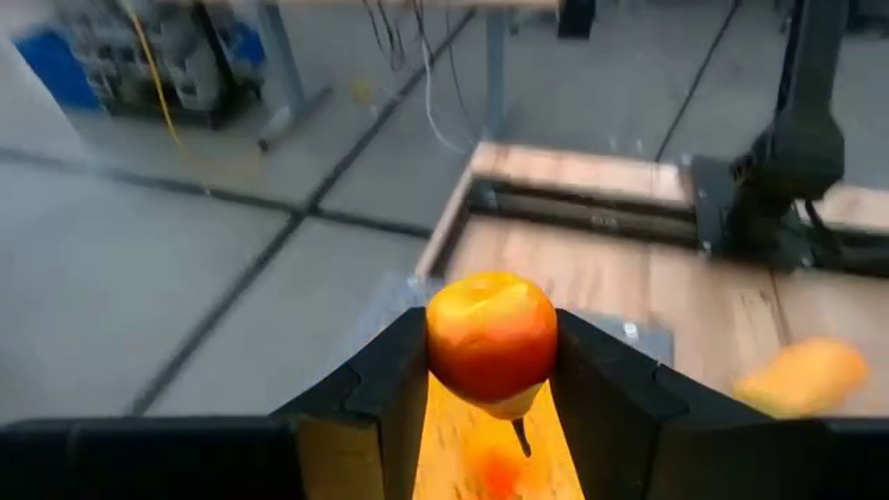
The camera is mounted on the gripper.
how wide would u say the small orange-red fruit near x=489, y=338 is approximately 2.6 centimeters
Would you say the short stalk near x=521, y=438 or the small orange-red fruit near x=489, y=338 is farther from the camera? the short stalk
